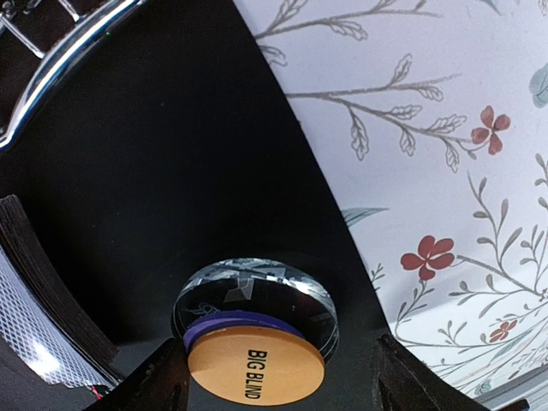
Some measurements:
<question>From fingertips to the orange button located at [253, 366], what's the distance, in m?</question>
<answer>0.013 metres.</answer>
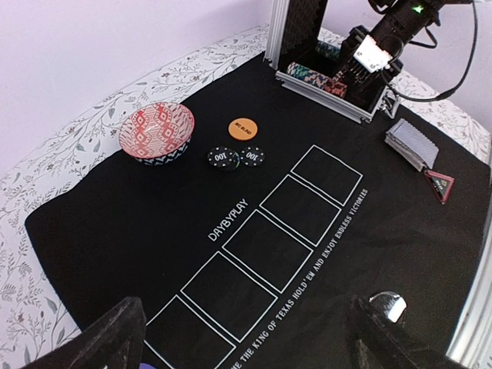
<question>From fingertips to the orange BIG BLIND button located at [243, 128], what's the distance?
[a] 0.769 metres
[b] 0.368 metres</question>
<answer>b</answer>
